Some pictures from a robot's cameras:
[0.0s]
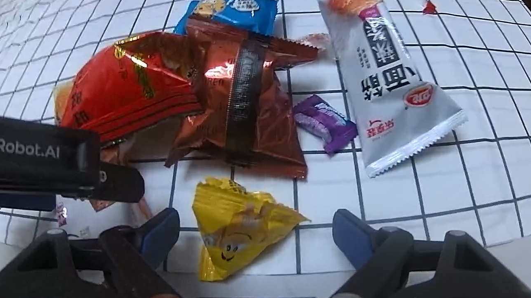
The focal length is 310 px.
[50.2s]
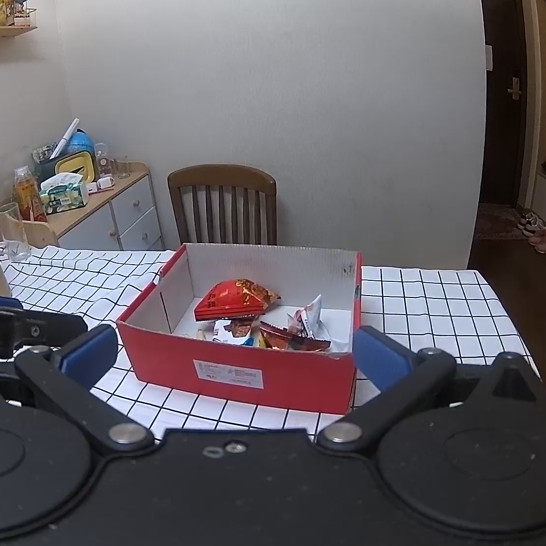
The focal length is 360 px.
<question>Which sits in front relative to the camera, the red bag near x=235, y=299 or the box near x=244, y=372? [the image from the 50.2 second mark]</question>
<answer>box</answer>
